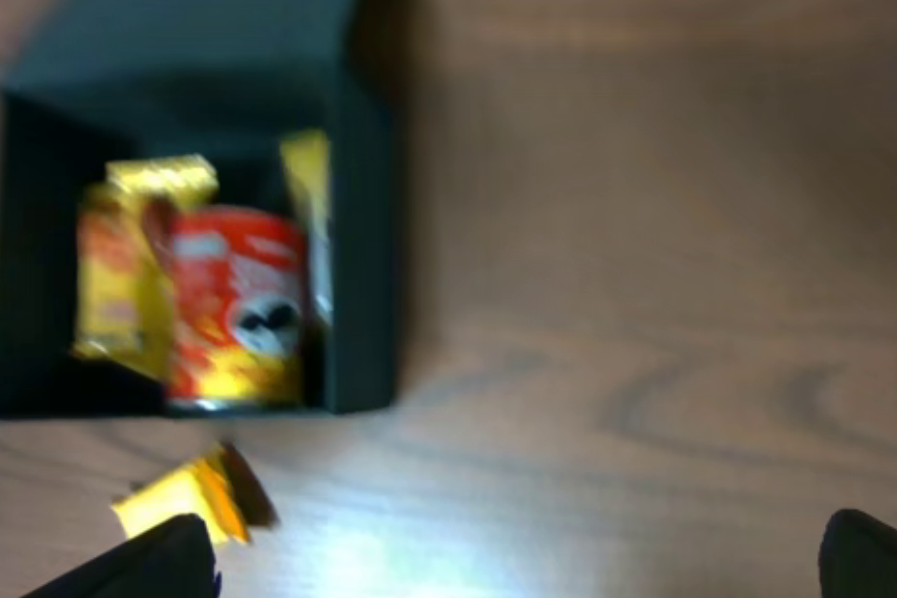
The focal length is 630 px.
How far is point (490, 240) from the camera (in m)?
0.364
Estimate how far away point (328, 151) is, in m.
0.297
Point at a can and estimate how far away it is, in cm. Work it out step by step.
Location: (240, 249)
Opposite edges: (234, 407), (240, 208)
Span in pixels = √((240 − 234)² + (407 − 208)²) = 199 px
Real span ≈ 10.0 cm
Distance from the camera = focal length × real span ÷ span in pixels = 630 × 10.0 ÷ 199 = 31.7 cm
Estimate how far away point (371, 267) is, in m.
0.336
